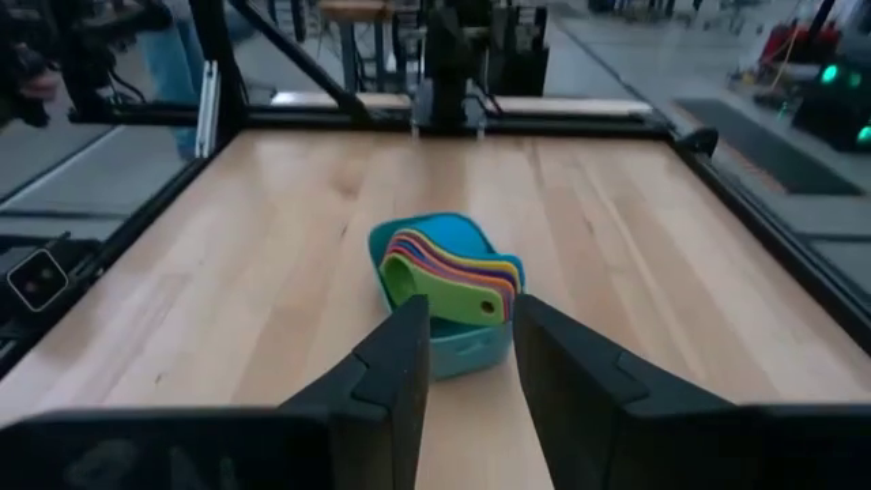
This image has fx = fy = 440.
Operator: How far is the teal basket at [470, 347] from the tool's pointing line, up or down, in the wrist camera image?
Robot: down: 5.1 in
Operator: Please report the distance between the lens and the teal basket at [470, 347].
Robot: 12.7 in
